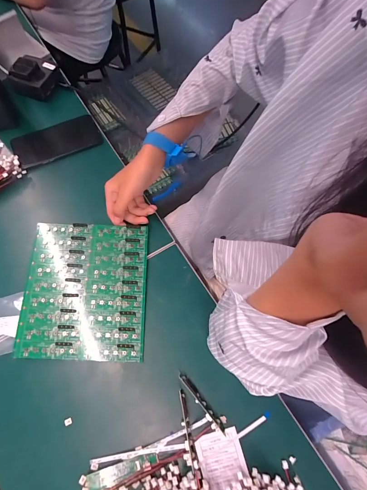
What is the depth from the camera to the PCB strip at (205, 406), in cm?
33.3
